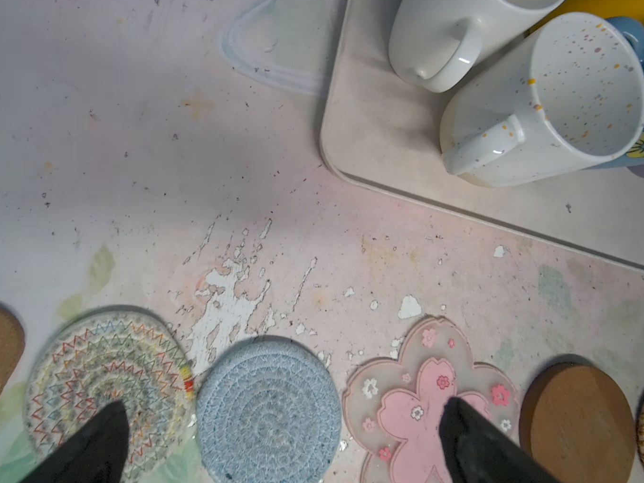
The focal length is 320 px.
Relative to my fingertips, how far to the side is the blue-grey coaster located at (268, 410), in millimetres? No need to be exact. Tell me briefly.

Roughly 10 mm to the left for the blue-grey coaster.

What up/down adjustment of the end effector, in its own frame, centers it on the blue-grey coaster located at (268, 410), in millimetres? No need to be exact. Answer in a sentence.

The TCP, moving up or down in the gripper's own frame to center on the blue-grey coaster located at (268, 410), needs to go 130 mm down.

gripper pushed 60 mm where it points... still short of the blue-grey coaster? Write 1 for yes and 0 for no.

1

